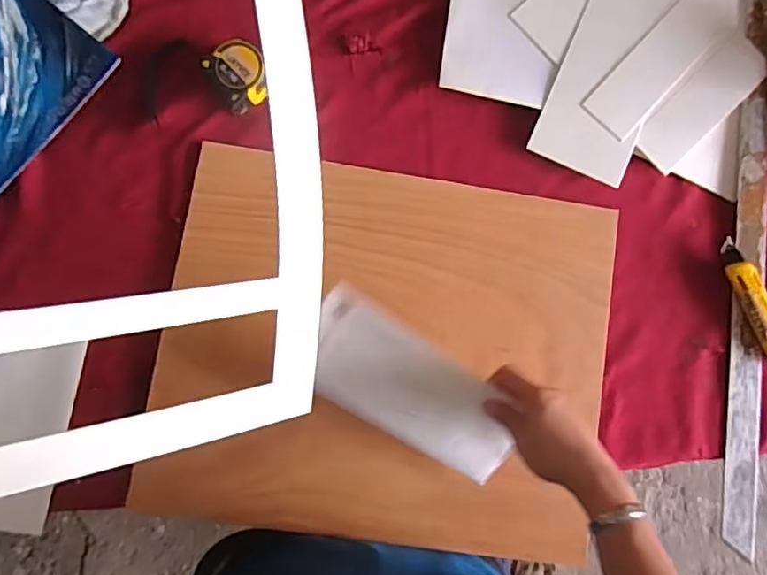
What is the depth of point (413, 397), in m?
0.573
